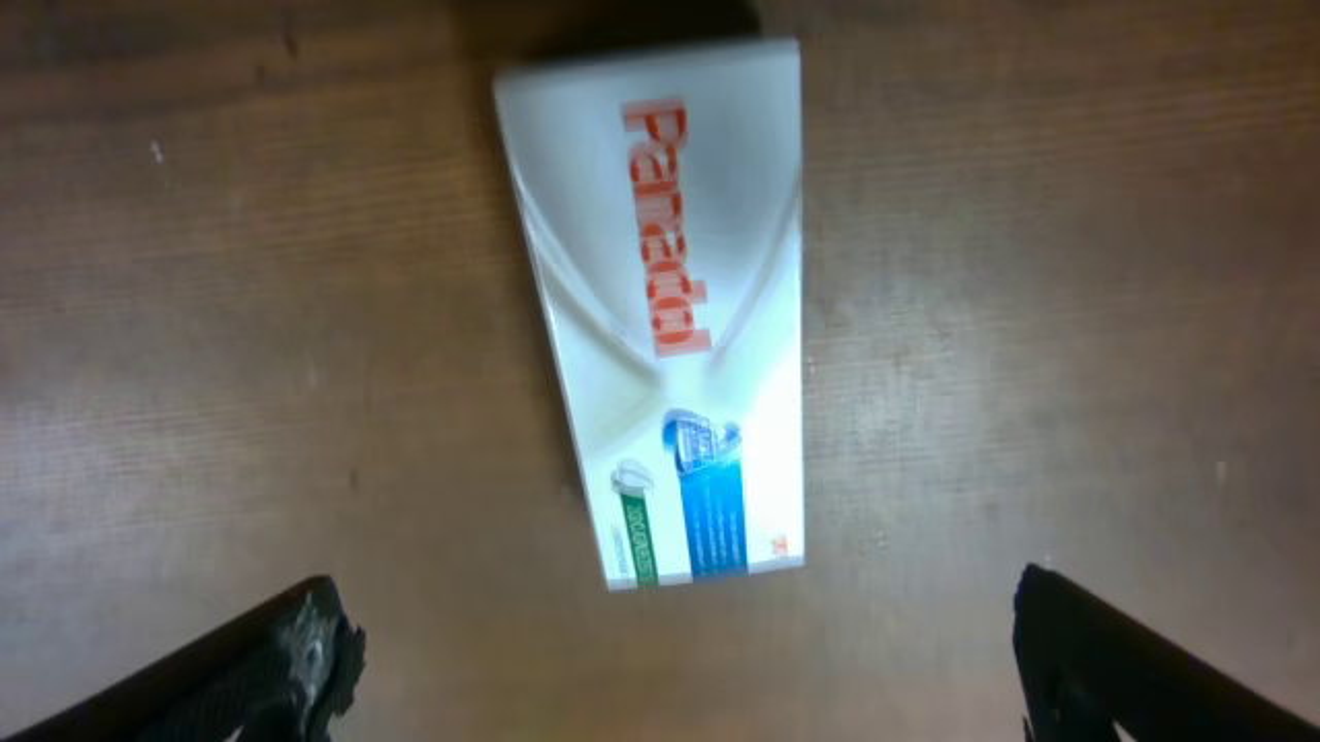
depth at the box at x=652, y=137	0.115 metres
width (the box at x=652, y=137)	0.050 metres
